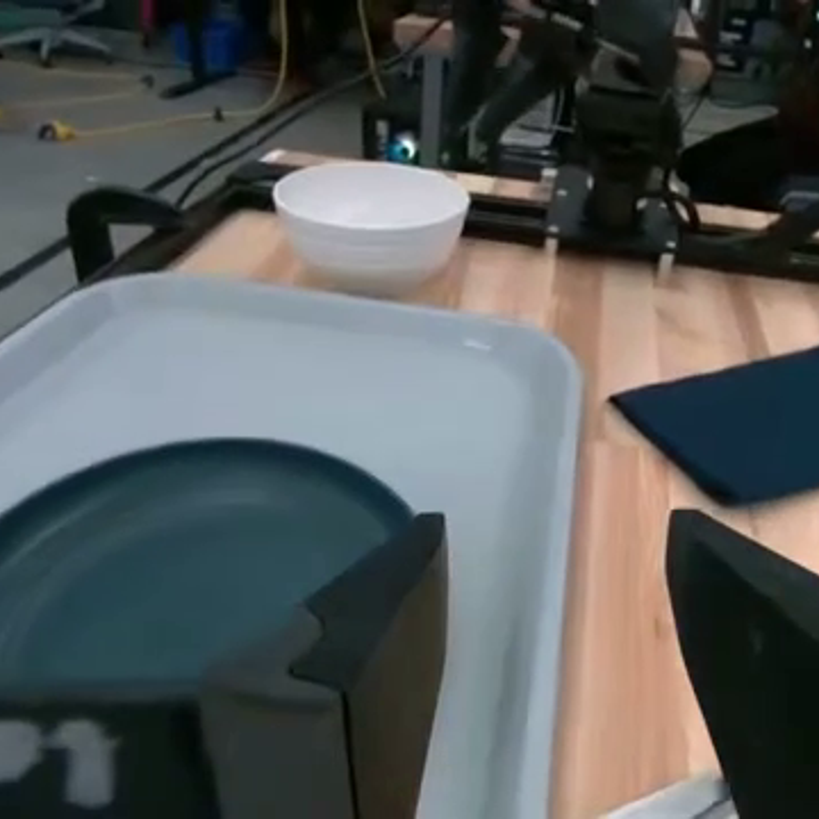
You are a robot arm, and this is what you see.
How far must you still advance to be level with the dark teal plate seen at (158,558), in inches? Digits only. Answer: 7.6
The gripper needs to line up with the dark teal plate; what side-to-side move does that take, in inches? Answer: left: 6.5
Which direction, up or down in its own view, must the hand go to point right at the dark teal plate? Answer: down
